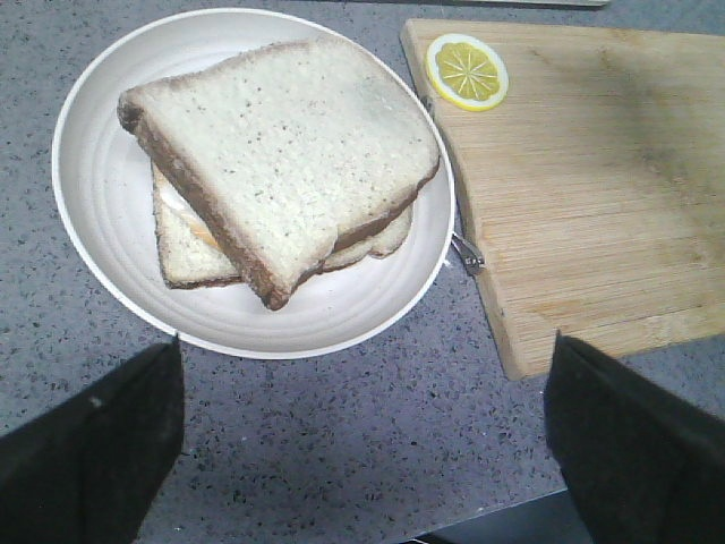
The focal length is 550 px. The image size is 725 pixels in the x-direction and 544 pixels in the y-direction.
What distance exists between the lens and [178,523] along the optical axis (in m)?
0.23

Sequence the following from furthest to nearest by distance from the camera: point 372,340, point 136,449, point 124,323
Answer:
point 372,340 > point 124,323 > point 136,449

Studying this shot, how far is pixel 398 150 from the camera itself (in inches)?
11.00

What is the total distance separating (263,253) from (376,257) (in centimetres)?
8.2

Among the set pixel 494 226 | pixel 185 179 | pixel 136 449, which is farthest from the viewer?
pixel 494 226

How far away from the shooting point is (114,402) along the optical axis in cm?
7.9

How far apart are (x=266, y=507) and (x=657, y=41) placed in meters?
0.43

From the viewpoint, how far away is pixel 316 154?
0.26 meters

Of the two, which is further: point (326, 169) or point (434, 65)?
point (434, 65)

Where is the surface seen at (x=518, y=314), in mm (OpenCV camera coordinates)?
(85, 37, 305)

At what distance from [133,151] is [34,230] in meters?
0.06

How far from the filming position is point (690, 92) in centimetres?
42.7

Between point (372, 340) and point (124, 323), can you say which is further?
point (372, 340)

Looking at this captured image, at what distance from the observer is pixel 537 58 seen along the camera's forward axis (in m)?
0.39

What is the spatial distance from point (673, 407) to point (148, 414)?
77 mm

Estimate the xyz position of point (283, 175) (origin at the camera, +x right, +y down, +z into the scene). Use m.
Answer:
(-0.036, -0.032, 0.248)

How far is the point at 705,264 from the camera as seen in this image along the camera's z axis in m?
0.36

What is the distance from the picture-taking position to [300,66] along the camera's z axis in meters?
0.28

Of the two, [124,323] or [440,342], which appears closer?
[124,323]

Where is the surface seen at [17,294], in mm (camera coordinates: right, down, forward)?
(-151, 21, 245)

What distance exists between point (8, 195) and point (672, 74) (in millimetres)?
449

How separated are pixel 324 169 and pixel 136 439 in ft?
0.61

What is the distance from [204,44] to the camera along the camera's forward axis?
1.022 feet
